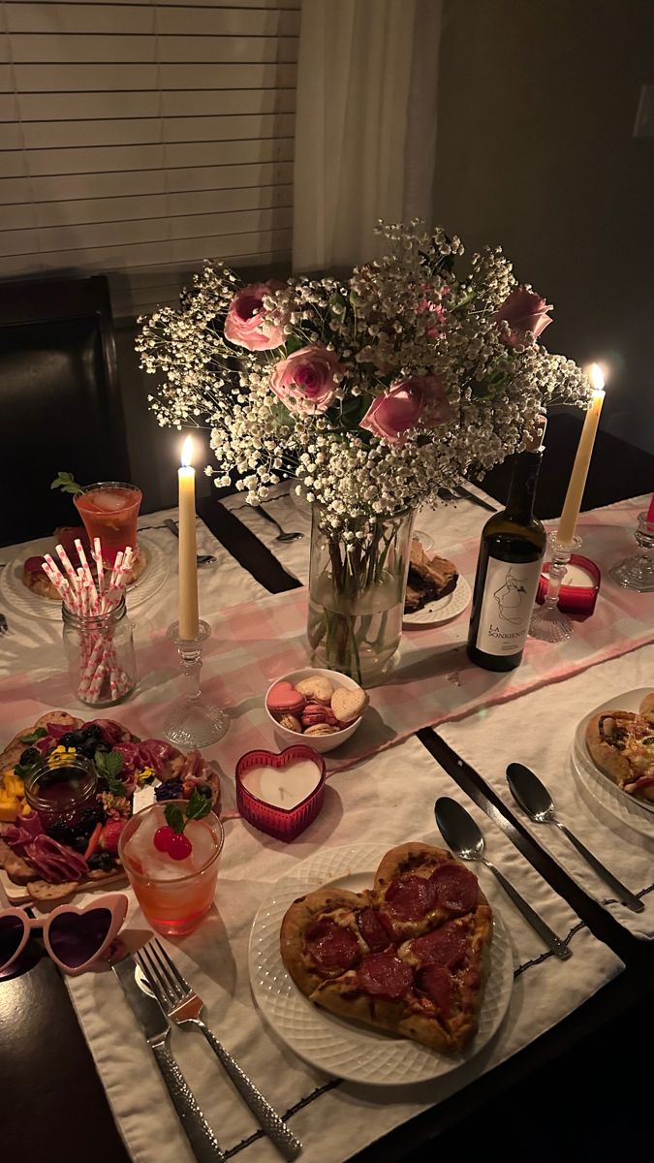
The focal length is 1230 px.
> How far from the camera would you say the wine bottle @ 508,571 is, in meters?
1.40 m
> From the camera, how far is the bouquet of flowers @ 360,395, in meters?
1.24 m
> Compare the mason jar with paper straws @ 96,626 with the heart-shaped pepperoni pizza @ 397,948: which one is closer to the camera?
the heart-shaped pepperoni pizza
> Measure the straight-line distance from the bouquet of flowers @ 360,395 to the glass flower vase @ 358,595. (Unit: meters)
0.27 m
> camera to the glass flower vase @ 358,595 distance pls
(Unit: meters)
1.41 m
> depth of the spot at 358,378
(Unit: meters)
1.22 m
